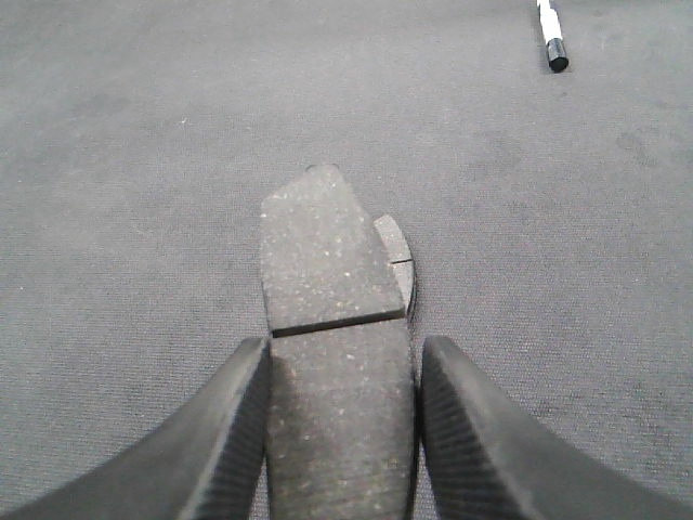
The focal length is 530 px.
### is the spot at pixel (652, 333) behind the spot at pixel (505, 458) depth-wise
yes

### Estimate the true distance between the spot at pixel (505, 458) and the spot at pixel (655, 197). (in millimeters)
385

### What's the depth to the spot at pixel (655, 197) in millimeters?
392

### How far away from the viewer does the spot at pixel (262, 394) sit in millimeters?
107

### Estimate how far from the lens the spot at pixel (149, 89) is. (in millimeters)
625

### depth check: the spot at pixel (458, 88) beyond the spot at pixel (631, 386)?
yes

